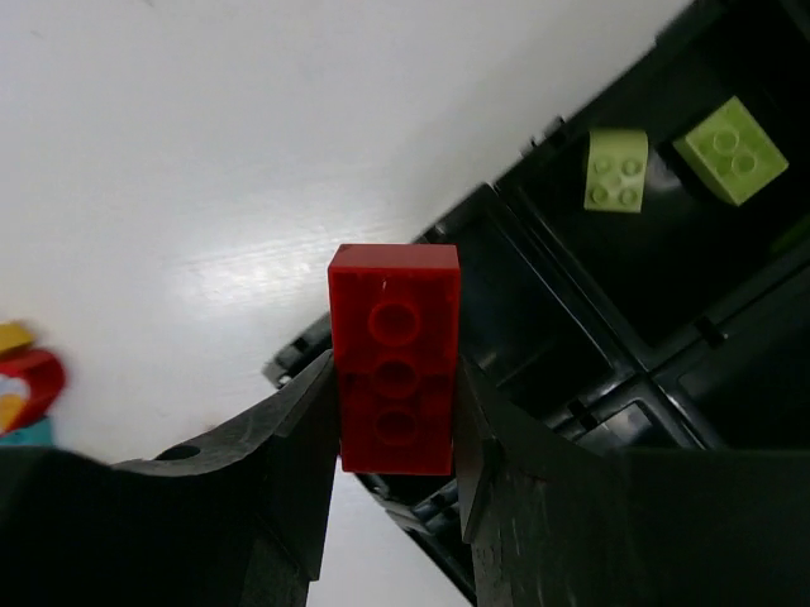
**Question:** The arm nudges the green brick at [732, 154] directly toward the red lego at [395, 294]. In which image direction does the green brick at [732, 154] move, right or left?
A: left
B: right
**Answer:** A

**Question:** Reading the objects left to right like words in a sentence, does the red lego at [395, 294] come after or before the green brick at [732, 154]?
A: after
B: before
**Answer:** B

**Question:** A time-of-flight sensor at the camera times light round trips. Which gives the shorter round trip: the green brick at [732, 154] or the red lego at [395, 294]?
A: the green brick
B: the red lego
**Answer:** B

